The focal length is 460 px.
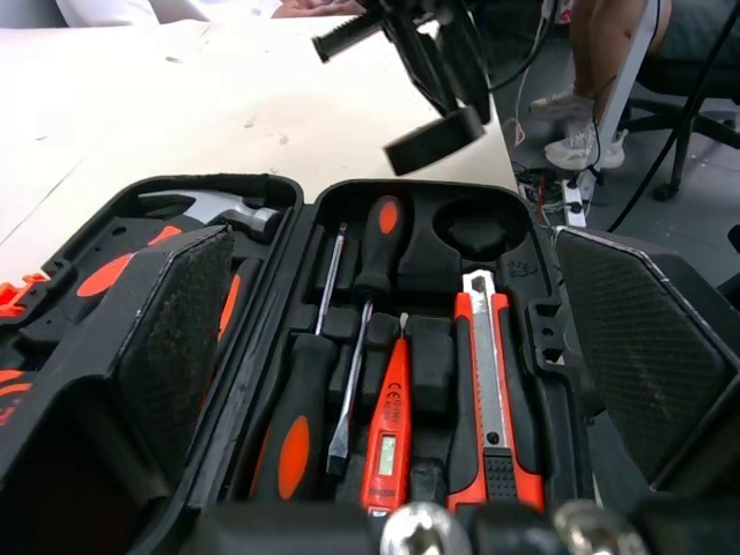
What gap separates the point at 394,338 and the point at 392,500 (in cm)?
7.9

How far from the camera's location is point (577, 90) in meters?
1.365

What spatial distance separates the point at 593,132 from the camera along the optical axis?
51.36 inches

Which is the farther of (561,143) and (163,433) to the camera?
(561,143)

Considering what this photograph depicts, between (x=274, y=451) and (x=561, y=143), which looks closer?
(x=274, y=451)

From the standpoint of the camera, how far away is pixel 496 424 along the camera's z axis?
7.58 inches

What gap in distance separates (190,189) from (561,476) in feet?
0.912

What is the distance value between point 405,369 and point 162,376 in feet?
0.527

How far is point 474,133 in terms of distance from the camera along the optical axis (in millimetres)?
248

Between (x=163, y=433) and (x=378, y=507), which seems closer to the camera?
(x=163, y=433)

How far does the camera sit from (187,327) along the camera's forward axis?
7.3cm

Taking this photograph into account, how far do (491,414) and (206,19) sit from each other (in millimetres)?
835

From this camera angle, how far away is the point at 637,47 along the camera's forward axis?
3.478 ft

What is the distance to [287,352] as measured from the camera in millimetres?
222

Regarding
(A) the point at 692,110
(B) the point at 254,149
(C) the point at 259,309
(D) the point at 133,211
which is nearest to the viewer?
(C) the point at 259,309

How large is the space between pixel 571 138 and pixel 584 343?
56.76 inches

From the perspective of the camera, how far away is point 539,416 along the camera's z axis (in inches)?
7.65

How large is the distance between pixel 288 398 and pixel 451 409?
0.073m

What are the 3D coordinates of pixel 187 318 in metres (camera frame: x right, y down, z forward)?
(-0.029, 0.007, 0.073)

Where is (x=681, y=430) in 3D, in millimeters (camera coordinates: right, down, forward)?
(43, 21, 62)

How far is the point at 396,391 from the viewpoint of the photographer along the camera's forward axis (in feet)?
0.684

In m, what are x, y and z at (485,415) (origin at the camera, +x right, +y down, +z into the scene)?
(0.049, 0.060, 0.195)

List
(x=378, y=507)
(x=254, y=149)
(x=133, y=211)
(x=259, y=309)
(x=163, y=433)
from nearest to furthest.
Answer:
(x=163, y=433) → (x=378, y=507) → (x=259, y=309) → (x=133, y=211) → (x=254, y=149)
